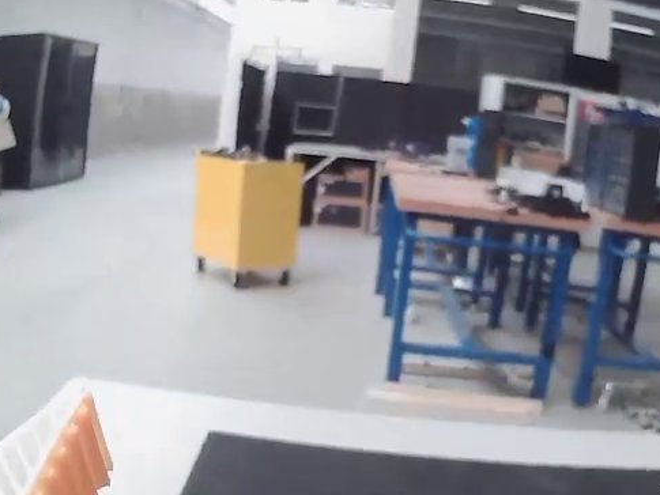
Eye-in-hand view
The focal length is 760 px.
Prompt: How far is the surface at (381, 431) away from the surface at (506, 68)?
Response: About 7.2 metres

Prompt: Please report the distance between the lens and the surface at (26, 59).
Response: About 7.5 metres

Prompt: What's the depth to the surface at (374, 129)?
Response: About 8.2 metres

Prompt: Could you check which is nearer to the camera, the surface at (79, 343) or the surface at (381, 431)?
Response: The surface at (381, 431)

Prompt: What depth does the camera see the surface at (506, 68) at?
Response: About 7.7 metres

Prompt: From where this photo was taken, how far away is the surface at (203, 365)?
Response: About 3.8 metres

